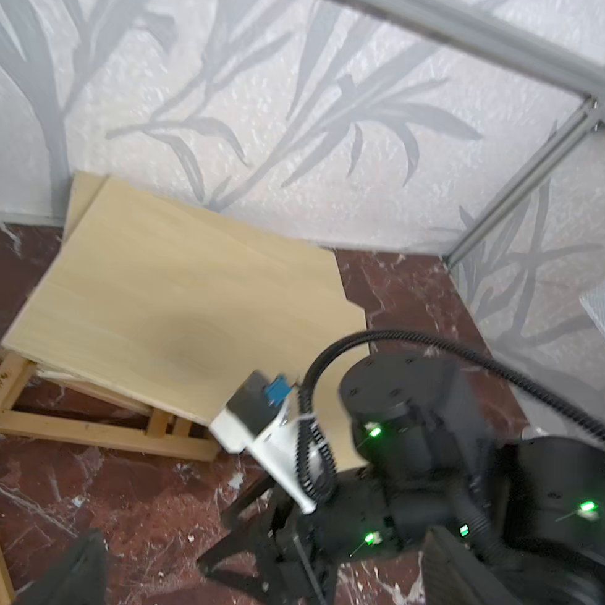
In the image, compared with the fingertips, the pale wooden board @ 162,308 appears higher.
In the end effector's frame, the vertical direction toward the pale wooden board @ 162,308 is down.
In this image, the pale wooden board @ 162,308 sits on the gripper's left.
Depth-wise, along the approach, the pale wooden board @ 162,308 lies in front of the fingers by 38.8 centimeters.
